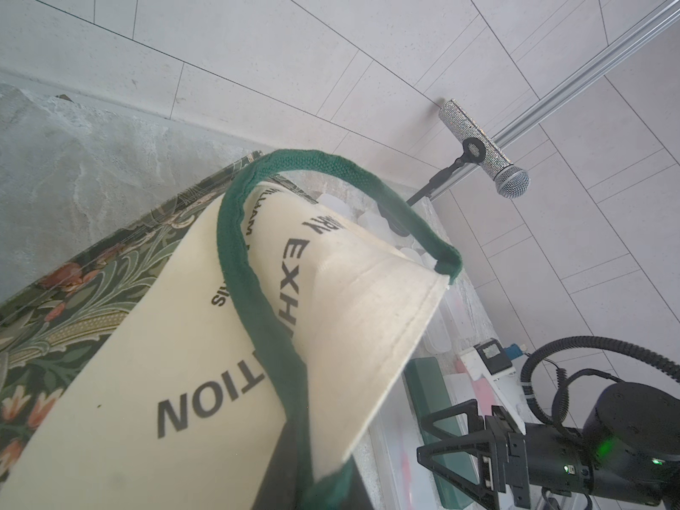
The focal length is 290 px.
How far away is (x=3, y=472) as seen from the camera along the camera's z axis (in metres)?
0.102

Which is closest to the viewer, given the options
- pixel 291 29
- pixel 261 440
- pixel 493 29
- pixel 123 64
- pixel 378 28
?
pixel 261 440

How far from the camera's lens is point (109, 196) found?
28.9 centimetres

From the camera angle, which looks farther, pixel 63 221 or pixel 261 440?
pixel 63 221

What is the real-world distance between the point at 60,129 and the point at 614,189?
0.991 m

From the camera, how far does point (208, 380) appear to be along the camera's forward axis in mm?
107

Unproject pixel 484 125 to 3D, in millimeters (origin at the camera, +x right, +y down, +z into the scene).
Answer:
(352, -298, 757)

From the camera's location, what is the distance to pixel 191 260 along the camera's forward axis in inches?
5.46

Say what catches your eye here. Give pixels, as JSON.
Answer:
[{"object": "dark green strap handle", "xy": [269, 318]}]

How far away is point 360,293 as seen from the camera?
93mm

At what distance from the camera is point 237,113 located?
455 mm

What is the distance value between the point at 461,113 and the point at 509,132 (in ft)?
0.964

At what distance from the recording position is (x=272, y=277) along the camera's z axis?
0.409 ft

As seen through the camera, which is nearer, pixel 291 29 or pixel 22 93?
pixel 22 93

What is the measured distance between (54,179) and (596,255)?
98.3 cm

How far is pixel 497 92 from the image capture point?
0.673 metres

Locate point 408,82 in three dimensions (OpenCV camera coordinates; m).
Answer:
(0.120, -0.295, 0.548)

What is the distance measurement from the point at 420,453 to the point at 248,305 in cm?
34.0
